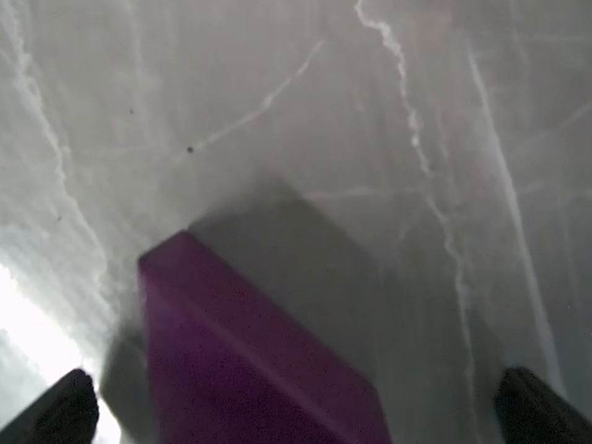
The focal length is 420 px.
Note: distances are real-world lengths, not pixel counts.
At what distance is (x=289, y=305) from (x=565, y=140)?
76 mm

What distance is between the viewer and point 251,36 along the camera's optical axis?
9.6cm

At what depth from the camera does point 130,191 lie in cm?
9.9

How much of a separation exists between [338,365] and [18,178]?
8.8cm

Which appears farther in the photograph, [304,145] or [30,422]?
[304,145]

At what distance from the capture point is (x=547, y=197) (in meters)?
0.10

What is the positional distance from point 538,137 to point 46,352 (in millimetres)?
129

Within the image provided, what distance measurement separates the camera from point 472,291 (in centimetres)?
10.6

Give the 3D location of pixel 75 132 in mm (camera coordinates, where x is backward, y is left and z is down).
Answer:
(-97, 54, -21)

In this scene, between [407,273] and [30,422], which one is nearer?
[30,422]

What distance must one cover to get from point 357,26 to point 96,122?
6.7 cm

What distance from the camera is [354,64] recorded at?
9.8 cm

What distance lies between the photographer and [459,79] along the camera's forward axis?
0.325 ft

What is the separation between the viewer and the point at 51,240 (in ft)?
0.33

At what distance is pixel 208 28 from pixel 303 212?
47 mm

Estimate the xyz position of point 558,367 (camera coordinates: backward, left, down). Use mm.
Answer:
(-109, -62, 31)

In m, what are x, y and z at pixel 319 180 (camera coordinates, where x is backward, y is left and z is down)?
(-0.101, -0.005, -0.010)

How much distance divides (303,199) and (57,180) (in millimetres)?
60

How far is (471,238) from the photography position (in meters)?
0.10

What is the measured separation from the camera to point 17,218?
0.325ft

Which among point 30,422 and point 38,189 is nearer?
point 30,422
